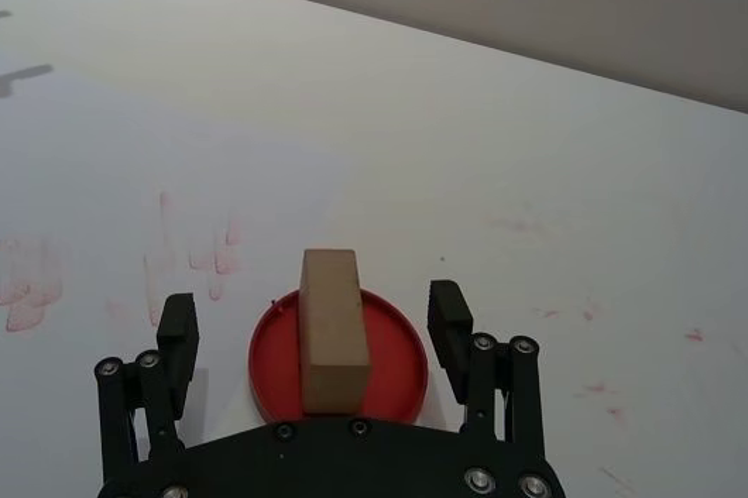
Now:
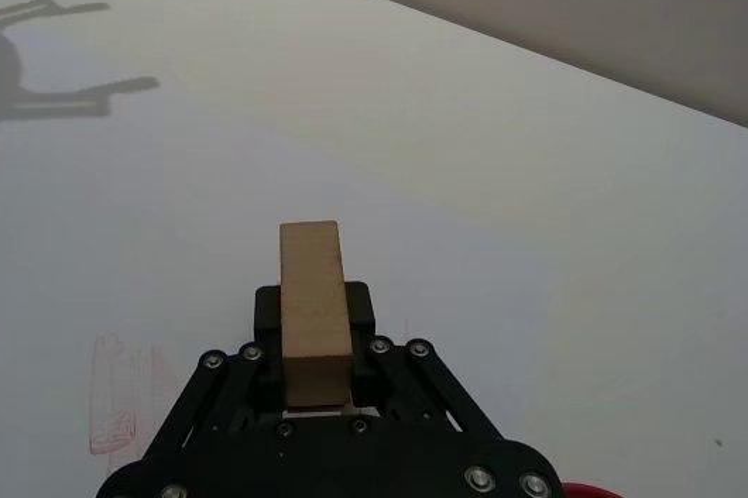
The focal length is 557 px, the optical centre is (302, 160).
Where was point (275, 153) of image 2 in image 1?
[144, 110]
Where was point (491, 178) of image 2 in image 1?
[314, 113]
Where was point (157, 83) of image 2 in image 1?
[51, 69]
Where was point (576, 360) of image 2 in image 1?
[356, 224]
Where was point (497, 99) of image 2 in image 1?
[329, 57]
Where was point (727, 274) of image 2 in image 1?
[483, 161]
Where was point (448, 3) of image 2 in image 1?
out of view
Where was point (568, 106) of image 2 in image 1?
[386, 57]
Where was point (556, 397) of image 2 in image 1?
[337, 247]
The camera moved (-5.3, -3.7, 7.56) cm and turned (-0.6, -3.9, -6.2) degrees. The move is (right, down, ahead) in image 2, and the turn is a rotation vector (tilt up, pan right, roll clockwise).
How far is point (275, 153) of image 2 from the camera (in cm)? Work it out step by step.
In image 1: (144, 110)
Lens distortion: small
Without the rotation = (144, 110) rotated by (0.6, 3.9, 6.2) degrees = (191, 90)
Parallax in x = 191 − 275 = -84 px
Pixels from centre = 191 − 302 = -111 px
Depth = (focal length × move right − pixels from centre × move ahead) ÷ parallax = (557 × (-5.3) − (-111) × 7.56) ÷ (-84) = (-2952.1 − (-839.16)) ÷ (-84) = -2112.94 ÷ (-84) = 25.2 cm
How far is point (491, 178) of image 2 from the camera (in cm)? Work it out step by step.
In image 1: (314, 113)
Lens distortion: small
Without the rotation = (314, 113) rotated by (0.6, 3.9, 6.2) degrees = (357, 111)
Parallax in x = 357 − 491 = -134 px
Pixels from centre = 357 − 302 = 55 px
Depth = (focal length × move right − pixels from centre × move ahead) ÷ parallax = (557 × (-5.3) − 55 × 7.56) ÷ (-134) = (-2952.1 − 415.8) ÷ (-134) = -3367.9 ÷ (-134) = 25.1 cm
